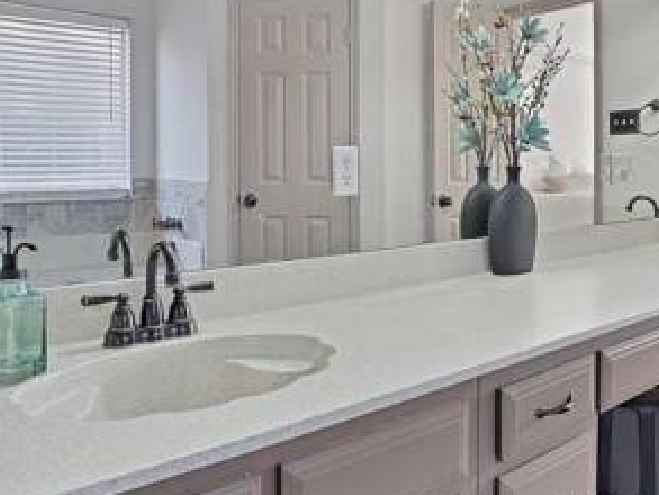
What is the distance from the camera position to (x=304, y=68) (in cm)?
155

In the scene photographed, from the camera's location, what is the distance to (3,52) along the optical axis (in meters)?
1.20

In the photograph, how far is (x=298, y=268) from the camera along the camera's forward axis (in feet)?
5.07

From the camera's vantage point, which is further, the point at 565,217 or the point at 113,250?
the point at 565,217

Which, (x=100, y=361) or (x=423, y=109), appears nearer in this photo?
(x=100, y=361)

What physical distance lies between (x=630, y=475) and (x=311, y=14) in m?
1.69

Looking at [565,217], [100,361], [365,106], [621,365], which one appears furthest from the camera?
[565,217]

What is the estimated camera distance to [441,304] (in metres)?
1.51

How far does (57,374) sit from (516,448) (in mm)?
736

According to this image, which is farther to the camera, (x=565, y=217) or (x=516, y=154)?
(x=565, y=217)

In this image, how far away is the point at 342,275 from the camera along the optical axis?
1.62m

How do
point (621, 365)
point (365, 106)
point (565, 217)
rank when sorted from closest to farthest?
1. point (621, 365)
2. point (365, 106)
3. point (565, 217)

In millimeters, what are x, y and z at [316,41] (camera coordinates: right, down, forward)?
(-29, -482, 1556)

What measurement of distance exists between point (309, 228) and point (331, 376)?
1.99 feet

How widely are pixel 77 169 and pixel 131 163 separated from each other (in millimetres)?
98

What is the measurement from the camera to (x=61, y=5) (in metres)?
1.27

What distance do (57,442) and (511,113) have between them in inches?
57.1

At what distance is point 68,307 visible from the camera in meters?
1.26

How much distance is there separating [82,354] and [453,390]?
0.60m

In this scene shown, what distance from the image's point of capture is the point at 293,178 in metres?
1.56

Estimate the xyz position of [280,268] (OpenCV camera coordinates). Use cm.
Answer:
(-10, 4, 152)

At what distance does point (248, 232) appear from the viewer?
150 centimetres

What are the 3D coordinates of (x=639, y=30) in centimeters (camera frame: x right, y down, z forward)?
(129, -90, 260)
